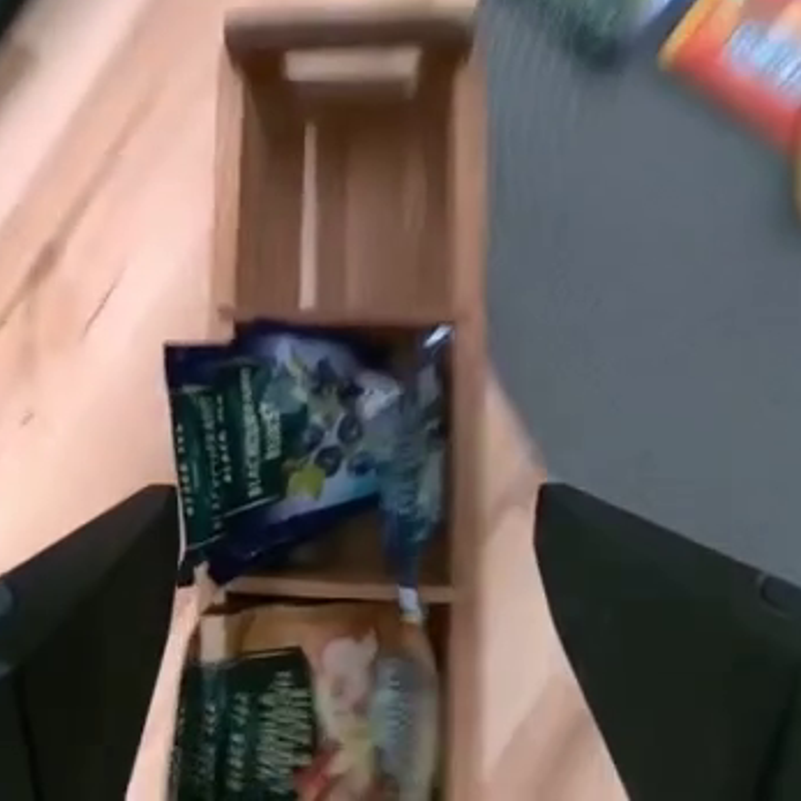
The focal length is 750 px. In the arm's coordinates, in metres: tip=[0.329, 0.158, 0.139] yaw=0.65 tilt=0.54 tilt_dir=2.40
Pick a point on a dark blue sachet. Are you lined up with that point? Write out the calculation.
Dark blue sachet: at (301, 442)
Spot straight below the gripper: (372, 526)
Error right in the picture ≈ -0.019 m
Error up in the picture ≈ 0.023 m
Picture right, in the arm's axes = (cos(yaw), sin(yaw)) = (cos(0.65), sin(0.65)) = (0.796, 0.605)
Picture up, in the arm's axes = (-sin(yaw), cos(yaw)) = (-0.605, 0.796)
Move = error right × picture right + error up × picture up = -0.019 × (0.796, 0.605) + 0.023 × (-0.605, 0.796) = (-0.029, 0.007) m
New position = tip + move = (0.329, 0.158) + (-0.029, 0.007) = (0.300, 0.165) m
Distance to move = √((-0.029)² + 0.007²) = 0.030 m
Lined up (within 0.02 m)? 0.030 ≥ 0.02, so no
